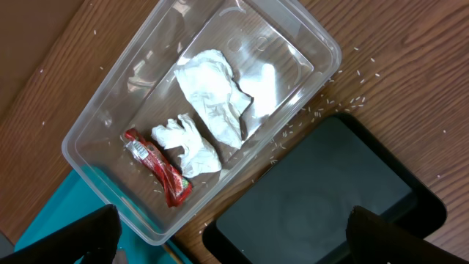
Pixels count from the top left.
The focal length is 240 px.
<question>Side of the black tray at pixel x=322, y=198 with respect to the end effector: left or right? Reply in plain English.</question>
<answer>Relative to my fingers, the black tray at pixel x=322, y=198 is on my right.</answer>
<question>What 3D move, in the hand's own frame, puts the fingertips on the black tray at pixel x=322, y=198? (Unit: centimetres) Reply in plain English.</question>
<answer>The TCP reaches the black tray at pixel x=322, y=198 after a tool-frame translation of 12.6 cm right, 15.6 cm down and 19.6 cm forward.</answer>
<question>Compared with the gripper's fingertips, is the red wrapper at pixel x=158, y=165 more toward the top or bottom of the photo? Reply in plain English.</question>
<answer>The red wrapper at pixel x=158, y=165 is nearer the top of the photo than the gripper's fingertips.</answer>
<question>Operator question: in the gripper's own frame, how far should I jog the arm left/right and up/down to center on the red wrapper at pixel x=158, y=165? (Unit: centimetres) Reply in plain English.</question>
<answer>The alignment correction needed for the red wrapper at pixel x=158, y=165 in the tool frame is 11.5 cm left and 12.9 cm down.</answer>
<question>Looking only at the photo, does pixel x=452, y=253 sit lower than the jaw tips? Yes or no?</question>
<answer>Yes.</answer>
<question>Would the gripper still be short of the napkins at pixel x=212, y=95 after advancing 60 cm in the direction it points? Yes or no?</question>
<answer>no</answer>
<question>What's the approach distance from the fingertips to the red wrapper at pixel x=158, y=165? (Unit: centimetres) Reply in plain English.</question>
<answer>The gripper's remaining advance to be level with the red wrapper at pixel x=158, y=165 is 23.8 cm.</answer>
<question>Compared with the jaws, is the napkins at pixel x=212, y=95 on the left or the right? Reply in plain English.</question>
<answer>For alignment with the napkins at pixel x=212, y=95, the direction of travel is left.</answer>
